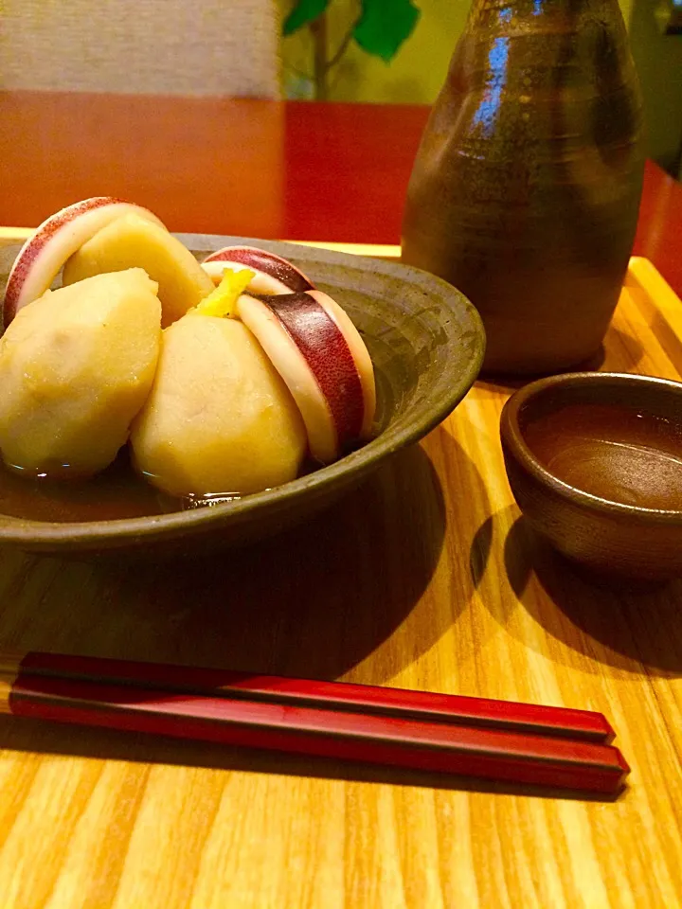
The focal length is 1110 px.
How far away from the viewer does the red chopstick at pixel x=322, y=695 sit in cm? Roughly is fine. Return JSON. -> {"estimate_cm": 26}
